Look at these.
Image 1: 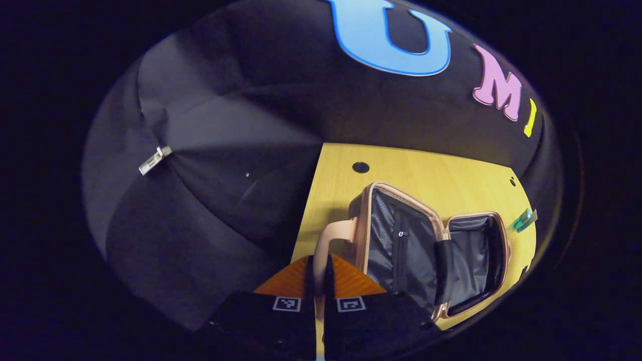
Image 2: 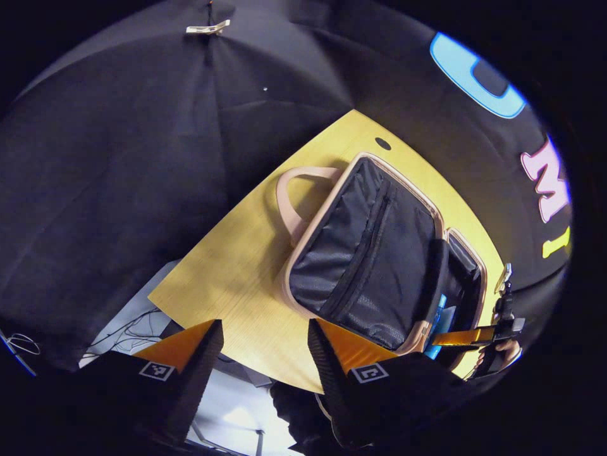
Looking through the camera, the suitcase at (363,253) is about 268 mm away.
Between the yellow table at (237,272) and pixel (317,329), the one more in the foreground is pixel (317,329).
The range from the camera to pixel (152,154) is 291 mm.
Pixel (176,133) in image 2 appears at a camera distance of 303 mm.
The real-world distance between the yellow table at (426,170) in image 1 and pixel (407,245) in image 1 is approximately 359 mm.
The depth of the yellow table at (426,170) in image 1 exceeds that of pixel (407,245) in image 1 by 238 mm.
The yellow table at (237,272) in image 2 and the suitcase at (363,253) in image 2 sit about 171 mm from each other.
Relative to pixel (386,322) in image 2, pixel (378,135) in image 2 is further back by 273 mm.
